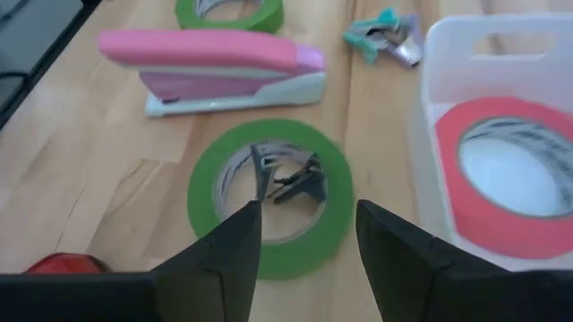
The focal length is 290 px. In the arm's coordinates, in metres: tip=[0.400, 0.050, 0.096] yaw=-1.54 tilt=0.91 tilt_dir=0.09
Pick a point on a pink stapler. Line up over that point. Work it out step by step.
Pink stapler: at (211, 71)
Going straight down, the gripper lands at: (311, 263)
Offset right in the picture ≈ -0.072 m
Offset up in the picture ≈ 0.141 m
Picture right, in the arm's axes = (cos(yaw), sin(yaw)) = (cos(-1.54), sin(-1.54)) = (0.031, -1.000)
Picture up, in the arm's axes = (-sin(yaw), cos(yaw)) = (1.000, 0.031)
Move = offset right × picture right + offset up × picture up = -0.072 × (0.031, -1.000) + 0.141 × (1.000, 0.031) = (0.139, 0.076) m
New position = tip + move = (0.400, 0.050) + (0.139, 0.076) = (0.539, 0.126) m
Length of the move = √(0.139² + 0.076²) = 0.158 m
Already lined up (within 0.02 m)? 0.158 ≥ 0.02, so no
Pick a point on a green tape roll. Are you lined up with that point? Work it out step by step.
Green tape roll: at (293, 258)
Going straight down, the gripper lands at: (311, 263)
Offset right in the picture ≈ -0.011 m
Offset up in the picture ≈ 0.003 m
Picture right, in the arm's axes = (cos(yaw), sin(yaw)) = (cos(-1.54), sin(-1.54)) = (0.031, -1.000)
Picture up, in the arm's axes = (-sin(yaw), cos(yaw)) = (1.000, 0.031)
Move = offset right × picture right + offset up × picture up = -0.011 × (0.031, -1.000) + 0.003 × (1.000, 0.031) = (0.003, 0.011) m
New position = tip + move = (0.400, 0.050) + (0.003, 0.011) = (0.403, 0.061) m
Length of the move = √(0.003² + 0.011²) = 0.011 m
Lined up (within 0.02 m)? 0.011 < 0.02, so yes
